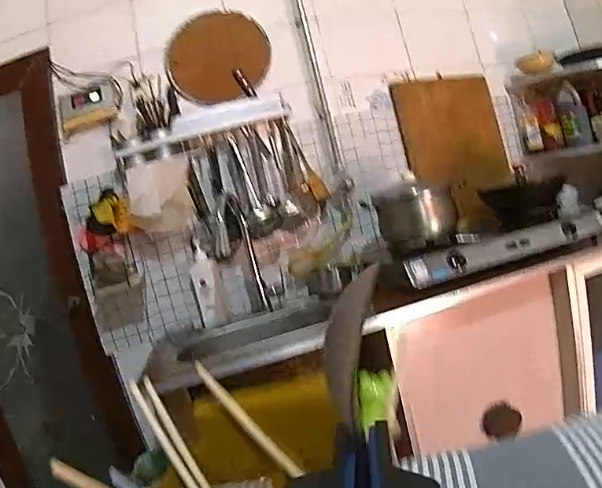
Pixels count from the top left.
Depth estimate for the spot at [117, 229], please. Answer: 139.7 cm
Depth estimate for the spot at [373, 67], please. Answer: 174.1 cm
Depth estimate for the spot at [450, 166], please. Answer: 176.7 cm
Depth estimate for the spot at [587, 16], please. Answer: 182.0 cm
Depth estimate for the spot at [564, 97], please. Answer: 170.8 cm
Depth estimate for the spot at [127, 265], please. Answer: 142.2 cm
